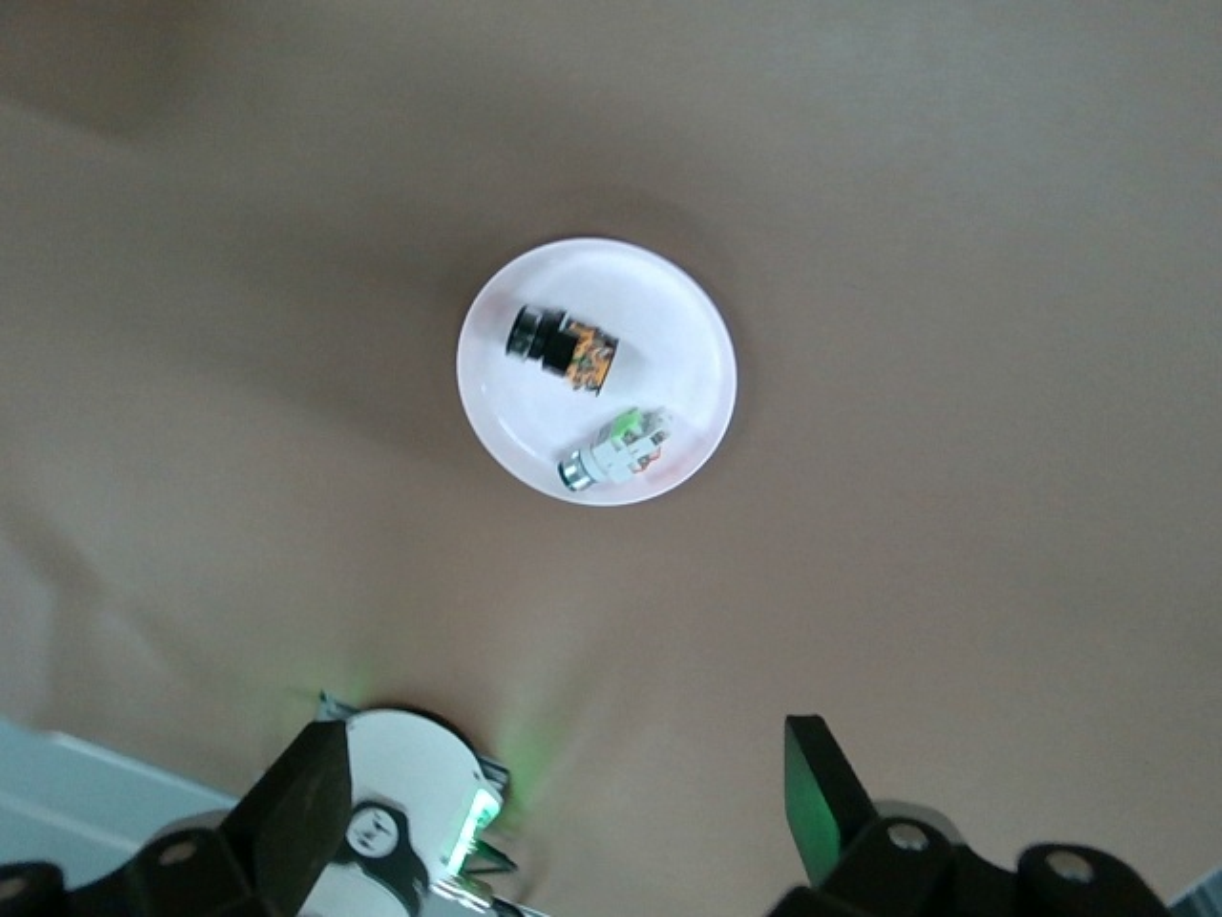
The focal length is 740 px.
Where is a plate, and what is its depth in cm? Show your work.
Location: (673, 363)
Opposite edges: (457, 372), (736, 372)
Size in pixels = 736 − 457 = 279 px
Actual size ≈ 18.4 cm
Depth = focal length × actual size / size in pixels = 740 × 18.4 / 279 = 48.8 cm
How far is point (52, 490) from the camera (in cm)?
60.9
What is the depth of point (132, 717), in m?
0.729
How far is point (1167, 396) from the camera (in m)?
0.456
